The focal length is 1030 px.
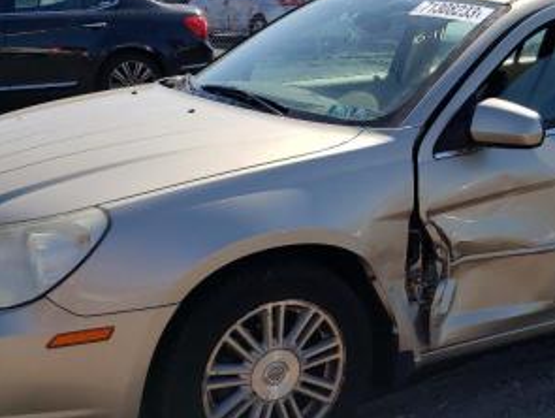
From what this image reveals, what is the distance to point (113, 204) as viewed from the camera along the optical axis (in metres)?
3.21

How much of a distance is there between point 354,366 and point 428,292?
15.1 inches

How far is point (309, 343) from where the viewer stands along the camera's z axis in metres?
3.52

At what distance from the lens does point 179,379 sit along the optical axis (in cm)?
324

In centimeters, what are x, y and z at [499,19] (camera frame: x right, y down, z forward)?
(85, -73, 393)

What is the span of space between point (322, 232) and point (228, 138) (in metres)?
0.51

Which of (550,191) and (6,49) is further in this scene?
(6,49)

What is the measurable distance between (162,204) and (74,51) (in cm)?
745

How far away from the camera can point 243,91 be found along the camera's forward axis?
4.22 m

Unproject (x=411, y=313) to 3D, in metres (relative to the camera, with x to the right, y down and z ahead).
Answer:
(0.48, 0.37, 3.64)

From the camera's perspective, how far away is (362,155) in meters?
3.52

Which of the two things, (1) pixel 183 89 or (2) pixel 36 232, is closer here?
(2) pixel 36 232

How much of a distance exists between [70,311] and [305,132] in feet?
3.52

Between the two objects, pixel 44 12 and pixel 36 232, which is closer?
pixel 36 232

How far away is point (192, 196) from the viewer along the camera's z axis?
3.25 metres

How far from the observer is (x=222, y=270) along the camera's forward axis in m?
3.30

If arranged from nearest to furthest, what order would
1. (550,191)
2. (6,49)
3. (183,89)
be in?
(550,191) → (183,89) → (6,49)

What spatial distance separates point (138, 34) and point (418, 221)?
749 cm

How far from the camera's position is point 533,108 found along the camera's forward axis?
394 cm

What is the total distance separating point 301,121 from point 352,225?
1.79 ft

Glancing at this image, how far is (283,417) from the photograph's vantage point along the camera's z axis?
3.50 metres

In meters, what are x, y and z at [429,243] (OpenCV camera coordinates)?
(0.54, 0.12, 3.64)

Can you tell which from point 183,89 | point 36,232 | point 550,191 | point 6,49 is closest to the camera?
point 36,232
